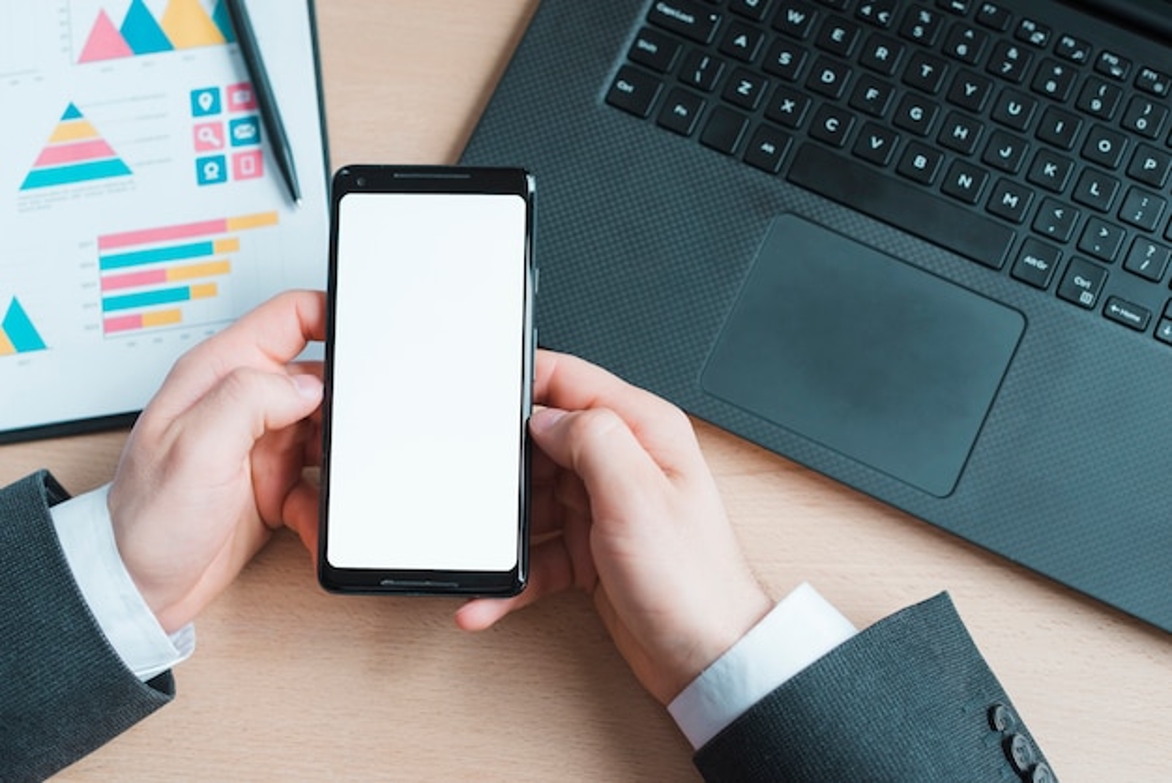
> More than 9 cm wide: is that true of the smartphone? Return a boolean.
False
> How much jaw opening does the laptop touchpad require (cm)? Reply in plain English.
The estimated width of the laptop touchpad is 10.5 cm.
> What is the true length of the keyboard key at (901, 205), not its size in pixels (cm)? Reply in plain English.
The physical length of the keyboard key at (901, 205) comes to roughly 9.2 cm.
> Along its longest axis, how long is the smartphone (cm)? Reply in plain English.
Measured along its longest side, the smartphone is about 15.5 cm.
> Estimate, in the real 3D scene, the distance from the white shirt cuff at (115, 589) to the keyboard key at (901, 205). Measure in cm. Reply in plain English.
The straight-line distance between the white shirt cuff at (115, 589) and the keyboard key at (901, 205) is 33.5 cm.
